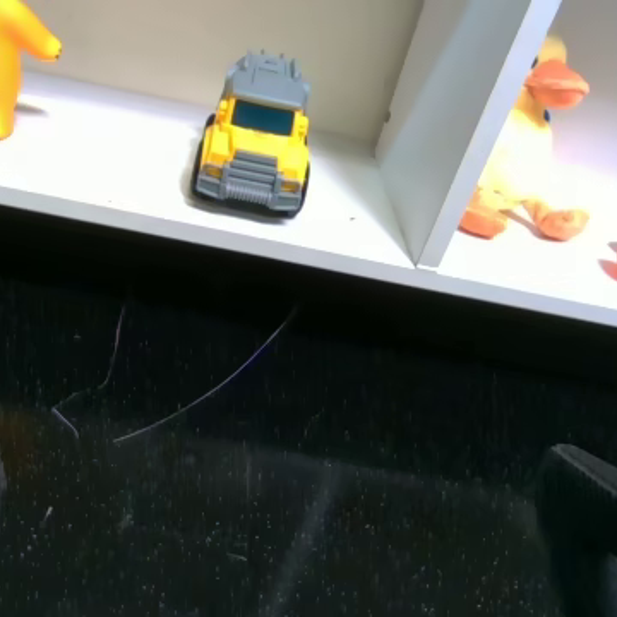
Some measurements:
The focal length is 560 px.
Nudge the yellow plush duck a little rightward in the picture: are the shelved yellow truck and the yellow plush duck then further apart or closer together?
=> further apart
Splitting the image with a vertical line between the yellow plush duck and the shelved yellow truck, is the yellow plush duck in the left or right part?
=> right
